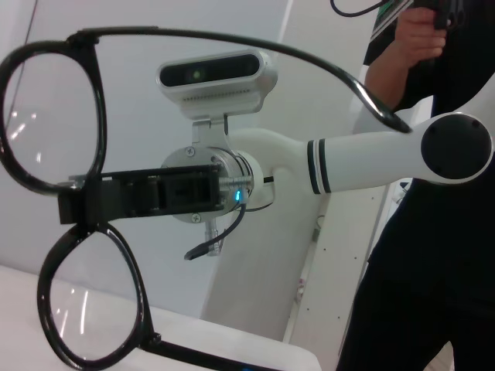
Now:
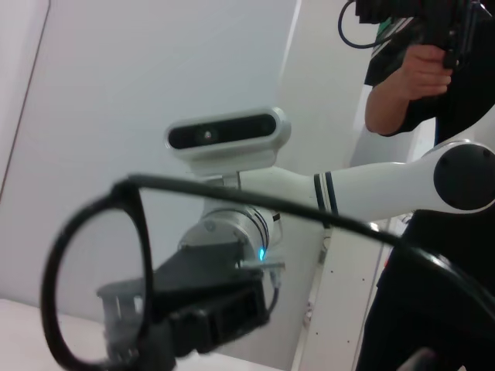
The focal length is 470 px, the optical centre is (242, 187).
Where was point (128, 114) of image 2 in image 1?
[122, 82]
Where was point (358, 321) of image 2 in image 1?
[349, 298]
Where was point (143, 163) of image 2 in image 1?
[137, 132]
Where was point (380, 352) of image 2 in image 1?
[369, 326]
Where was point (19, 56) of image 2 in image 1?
[13, 20]
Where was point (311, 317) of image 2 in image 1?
[302, 293]
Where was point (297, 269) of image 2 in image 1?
[290, 246]
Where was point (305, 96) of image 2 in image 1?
[304, 73]
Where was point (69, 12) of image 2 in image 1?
out of view
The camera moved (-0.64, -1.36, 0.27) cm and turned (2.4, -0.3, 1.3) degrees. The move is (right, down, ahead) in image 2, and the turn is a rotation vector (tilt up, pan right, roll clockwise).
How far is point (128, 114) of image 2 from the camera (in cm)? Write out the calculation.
Match in image 1: (122, 82)
Lens distortion: small
Corrected for the turn = (122, 82) rotated by (-2.4, 0.3, -1.3) degrees = (123, 105)
Parallax in y = 105 − 114 = -9 px, too small to triangulate
Estimated depth ≈ 76.4 cm
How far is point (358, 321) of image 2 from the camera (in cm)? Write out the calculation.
Match in image 1: (349, 298)
Lens distortion: small
Corrected for the turn = (349, 298) rotated by (-2.4, 0.3, -1.3) degrees = (356, 317)
Parallax in y = 317 − 321 = -4 px, too small to triangulate
Estimated depth ≈ 183.9 cm
